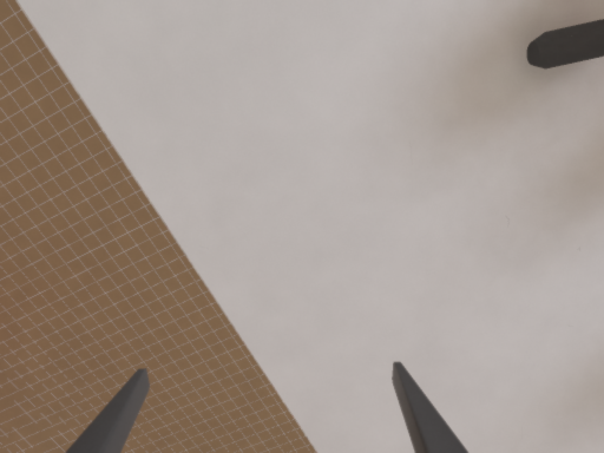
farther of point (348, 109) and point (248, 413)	point (248, 413)
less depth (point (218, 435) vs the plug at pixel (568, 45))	the plug at pixel (568, 45)
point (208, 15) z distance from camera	8.3 inches
